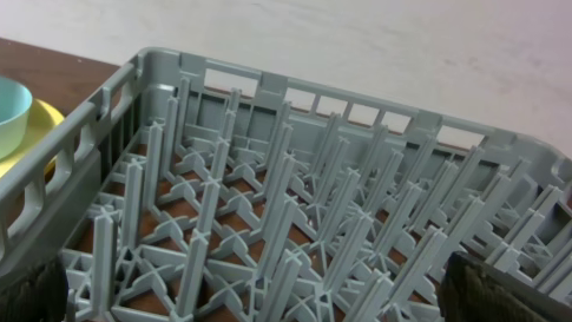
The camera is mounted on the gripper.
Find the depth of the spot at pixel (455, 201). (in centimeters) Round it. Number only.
46
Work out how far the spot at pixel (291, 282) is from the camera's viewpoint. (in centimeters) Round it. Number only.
23
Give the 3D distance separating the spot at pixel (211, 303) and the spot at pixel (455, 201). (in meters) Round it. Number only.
0.32
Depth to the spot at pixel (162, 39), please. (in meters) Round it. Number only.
0.56
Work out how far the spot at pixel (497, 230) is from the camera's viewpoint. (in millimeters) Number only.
463
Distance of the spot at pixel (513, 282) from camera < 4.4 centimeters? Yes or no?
No.
